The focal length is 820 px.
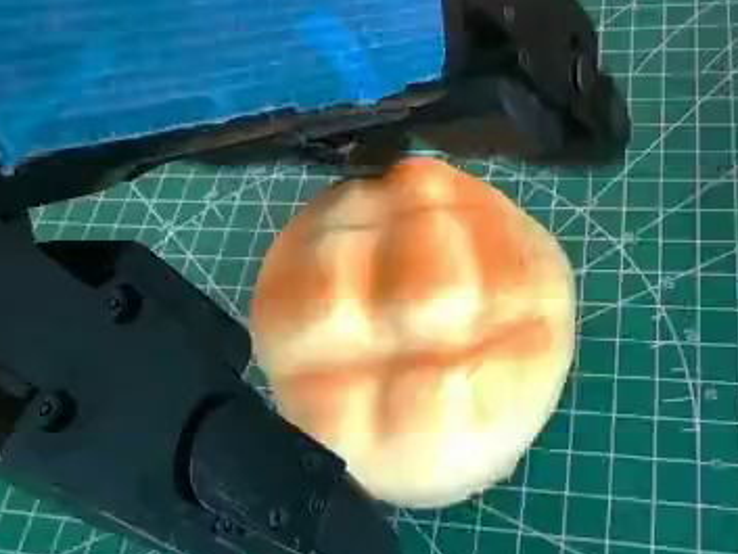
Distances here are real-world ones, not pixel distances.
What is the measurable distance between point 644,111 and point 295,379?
12.9cm

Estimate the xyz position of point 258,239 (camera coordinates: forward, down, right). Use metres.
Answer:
(0.245, -0.011, -0.032)

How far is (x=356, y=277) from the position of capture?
0.175m

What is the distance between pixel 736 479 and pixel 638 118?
0.346 feet

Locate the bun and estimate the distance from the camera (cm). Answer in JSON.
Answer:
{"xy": [414, 325], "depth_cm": 16.6}

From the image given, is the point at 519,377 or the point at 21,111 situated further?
the point at 519,377

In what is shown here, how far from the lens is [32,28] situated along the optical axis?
0.072 m

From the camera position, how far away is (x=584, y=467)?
186 millimetres

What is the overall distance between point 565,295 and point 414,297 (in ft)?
0.114

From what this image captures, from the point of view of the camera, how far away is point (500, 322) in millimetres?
167

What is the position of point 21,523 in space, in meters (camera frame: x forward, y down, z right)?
(0.220, 0.063, -0.088)

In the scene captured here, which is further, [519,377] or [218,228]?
[218,228]

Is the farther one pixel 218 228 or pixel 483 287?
pixel 218 228

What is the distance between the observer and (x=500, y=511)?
187 millimetres

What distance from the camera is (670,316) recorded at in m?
0.198

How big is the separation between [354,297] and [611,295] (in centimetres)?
7.2

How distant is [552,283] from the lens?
175mm

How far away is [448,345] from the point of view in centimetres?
16.5
